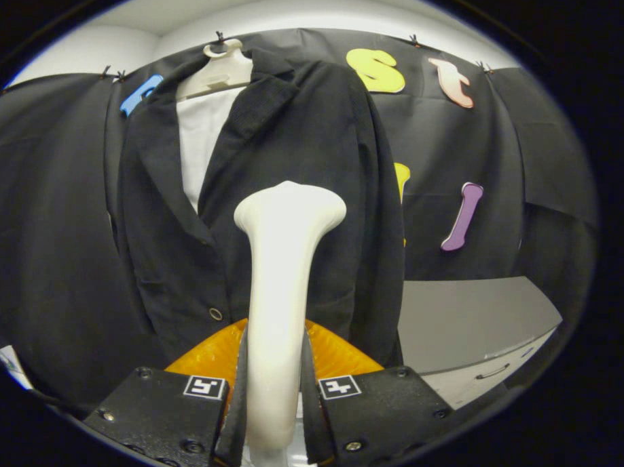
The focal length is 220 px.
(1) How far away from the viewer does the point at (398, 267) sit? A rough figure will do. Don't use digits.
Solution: Twenty-seven centimetres.
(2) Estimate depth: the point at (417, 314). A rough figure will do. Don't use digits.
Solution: Thirty-four centimetres.
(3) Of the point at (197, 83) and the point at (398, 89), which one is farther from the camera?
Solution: The point at (398, 89).
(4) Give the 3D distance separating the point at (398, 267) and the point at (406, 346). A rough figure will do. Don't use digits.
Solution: Fifteen centimetres.
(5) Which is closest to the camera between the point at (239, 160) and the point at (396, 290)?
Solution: The point at (239, 160).
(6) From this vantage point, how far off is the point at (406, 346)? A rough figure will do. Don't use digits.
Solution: Twenty-six centimetres.
